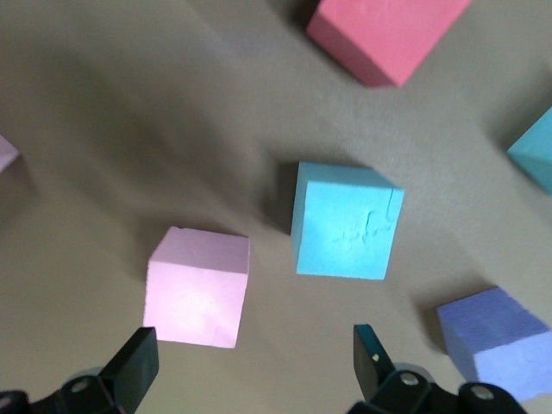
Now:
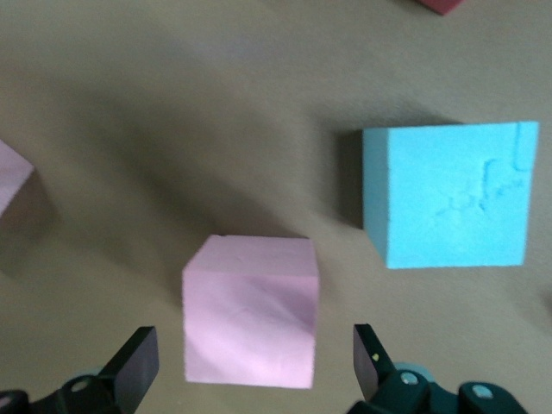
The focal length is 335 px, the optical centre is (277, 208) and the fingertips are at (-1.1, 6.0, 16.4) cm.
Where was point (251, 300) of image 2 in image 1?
[197, 285]
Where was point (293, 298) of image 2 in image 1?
[228, 287]
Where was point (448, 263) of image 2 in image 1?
[336, 274]
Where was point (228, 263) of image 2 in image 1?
[183, 256]
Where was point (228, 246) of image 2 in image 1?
[185, 239]
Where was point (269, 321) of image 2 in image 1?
[209, 300]
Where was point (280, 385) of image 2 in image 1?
[212, 345]
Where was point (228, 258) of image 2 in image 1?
[184, 251]
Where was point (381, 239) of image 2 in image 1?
[296, 251]
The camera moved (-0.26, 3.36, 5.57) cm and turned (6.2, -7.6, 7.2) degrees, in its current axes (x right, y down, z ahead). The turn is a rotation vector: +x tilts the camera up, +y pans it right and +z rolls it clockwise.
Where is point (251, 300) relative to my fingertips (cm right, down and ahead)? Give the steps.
Match in image 1: (197, 285)
Lens distortion: small
With the camera's turn undone = (197, 285) rotated by (-6.2, 7.6, -7.2) degrees = (253, 329)
Shift in y = 329 − 300 = 29 px
Pixels from centre = 329 − 208 = 121 px
Depth = (focal length × move down − pixels from centre × move ahead) ÷ shift = (335 × 3.36 − 121 × 5.57) ÷ 29 = (1125.6 − 673.97) ÷ 29 = 451.63 ÷ 29 = 15.6 cm
Right of the camera = (x − centre x) × depth ÷ focal length = (251 − 277) × 15.6 ÷ 335 = -1.2 cm
Down from the camera = (y − centre y) × depth ÷ focal length = (300 − 208) × 15.6 ÷ 335 = 4.3 cm
Offset = (right, down, depth) − fingertips = (-1.2, 4.3, 15.6) − (-1.1, 6.0, 16.4) = (-0.1, -1.7, -0.8) cm
Would closing now pinch that exact spot? maybe
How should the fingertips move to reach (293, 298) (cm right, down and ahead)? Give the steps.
Match in image 1: (228, 287)
Lens distortion: small
With the camera's turn undone = (228, 287) rotated by (-6.2, 7.6, -7.2) degrees = (285, 328)
Shift in y = 328 − 298 = 30 px
Pixels from centre = 328 − 208 = 120 px
Depth = (focal length × move down − pixels from centre × move ahead) ÷ shift = (335 × 3.36 − 120 × 5.57) ÷ 30 = (1125.6 − 668.4) ÷ 30 = 457.2 ÷ 30 = 15.2 cm
Right of the camera = (x − centre x) × depth ÷ focal length = (293 − 277) × 15.2 ÷ 335 = 0.7 cm
Down from the camera = (y − centre y) × depth ÷ focal length = (298 − 208) × 15.2 ÷ 335 = 4.1 cm
Offset = (right, down, depth) − fingertips = (0.7, 4.1, 15.2) − (-1.1, 6.0, 16.4) = (1.8, -1.9, -1.2) cm
Would closing now pinch that exact spot? no
